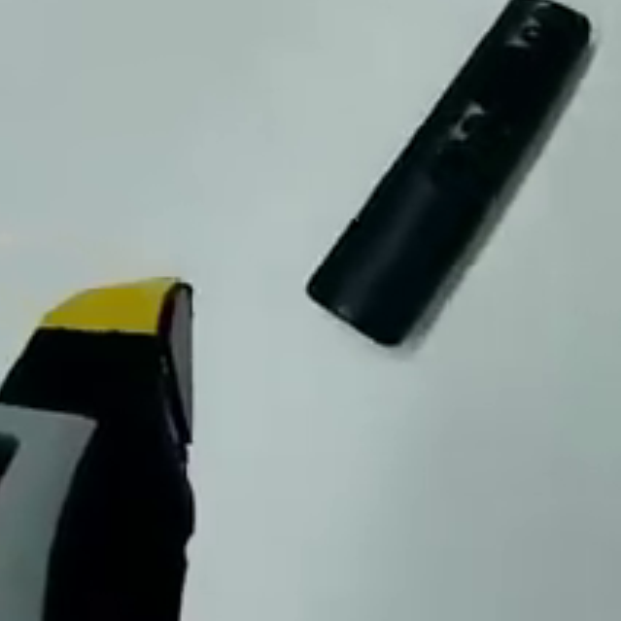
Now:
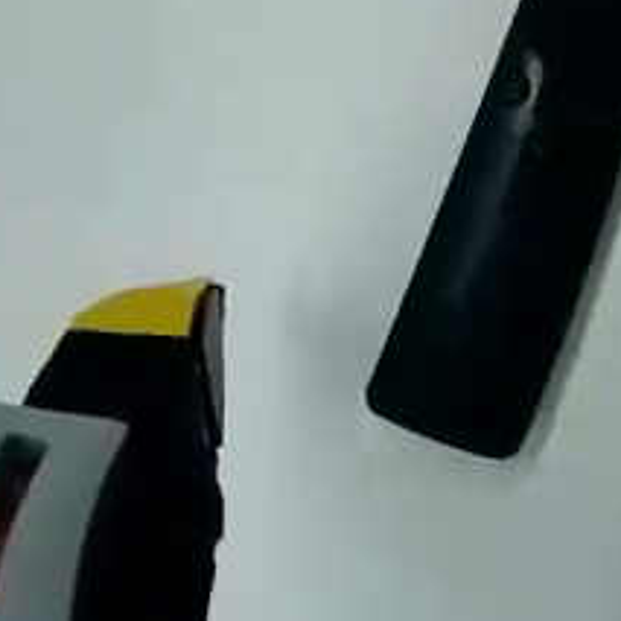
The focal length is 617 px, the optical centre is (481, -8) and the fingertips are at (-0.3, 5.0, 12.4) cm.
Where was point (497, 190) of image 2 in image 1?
[430, 170]
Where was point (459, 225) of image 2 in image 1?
[398, 191]
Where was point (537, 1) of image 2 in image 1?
[481, 61]
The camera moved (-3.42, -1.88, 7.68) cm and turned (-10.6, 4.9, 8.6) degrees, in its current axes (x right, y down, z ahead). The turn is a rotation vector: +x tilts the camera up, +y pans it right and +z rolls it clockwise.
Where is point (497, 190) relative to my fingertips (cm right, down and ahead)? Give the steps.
In image 1: (430, 170)
Lens distortion: small
Without the rotation = (430, 170) rotated by (10.6, -4.9, -8.6) degrees = (397, 62)
Shift in y = 62 - 190 = -128 px
Pixels from centre = 62 - (-8) = 70 px
Depth = (focal length * move down - pixels from centre * move ahead) / shift = (617 * (-1.88) - 70 * 7.68) / (-128) = (-1159.96 - 537.6) / (-128) = -1697.56 / (-128) = 13.3 cm
Right of the camera = (x - centre x) * depth / focal length = (497 - 481) * 13.3 / 617 = 0.3 cm
Down from the camera = (y - centre y) * depth / focal length = (190 - (-8)) * 13.3 / 617 = 4.3 cm
Offset = (right, down, depth) - fingertips = (0.3, 4.3, 13.3) - (-0.3, 5.0, 12.4) = (0.6, -0.7, 0.9) cm
Would the fingertips close on that exact spot? maybe
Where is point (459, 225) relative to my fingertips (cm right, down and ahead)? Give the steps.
In image 1: (398, 191)
Lens distortion: small
Without the rotation = (398, 191) rotated by (10.6, -4.9, -8.6) degrees = (370, 86)
Shift in y = 86 - 225 = -139 px
Pixels from centre = 86 - (-8) = 94 px
Depth = (focal length * move down - pixels from centre * move ahead) / shift = (617 * (-1.88) - 94 * 7.68) / (-139) = (-1159.96 - 721.92) / (-139) = -1881.88 / (-139) = 13.5 cm
Right of the camera ≈ -0.5 cm
Down from the camera ≈ 5.4 cm
Offset = (right, down, depth) - fingertips = (-0.5, 5.4, 13.5) - (-0.3, 5.0, 12.4) = (-0.2, 0.4, 1.1) cm
Would the fingertips close on that exact spot? maybe
